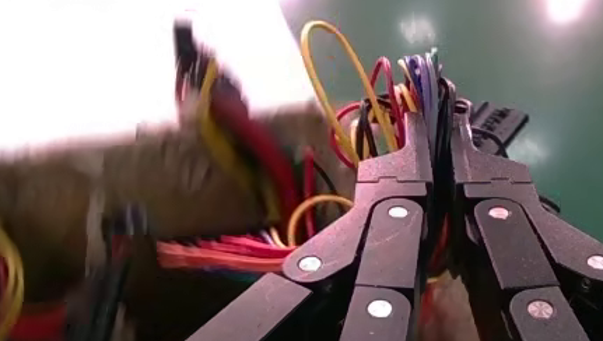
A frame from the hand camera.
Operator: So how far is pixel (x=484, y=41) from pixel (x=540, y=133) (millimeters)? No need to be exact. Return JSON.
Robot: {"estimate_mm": 570}
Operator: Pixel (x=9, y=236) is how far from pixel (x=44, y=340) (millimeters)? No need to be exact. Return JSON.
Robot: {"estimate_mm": 40}
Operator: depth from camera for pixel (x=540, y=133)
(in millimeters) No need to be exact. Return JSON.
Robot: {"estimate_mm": 1922}
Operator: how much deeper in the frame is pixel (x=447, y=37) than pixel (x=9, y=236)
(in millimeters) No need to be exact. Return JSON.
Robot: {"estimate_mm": 2082}
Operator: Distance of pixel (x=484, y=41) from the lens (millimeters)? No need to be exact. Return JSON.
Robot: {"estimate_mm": 2330}
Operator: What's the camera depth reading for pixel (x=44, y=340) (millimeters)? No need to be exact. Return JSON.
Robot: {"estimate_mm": 232}
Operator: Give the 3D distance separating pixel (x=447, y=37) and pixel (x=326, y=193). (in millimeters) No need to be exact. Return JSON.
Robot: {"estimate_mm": 2192}
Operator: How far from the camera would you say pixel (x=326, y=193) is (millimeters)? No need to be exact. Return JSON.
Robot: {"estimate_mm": 272}
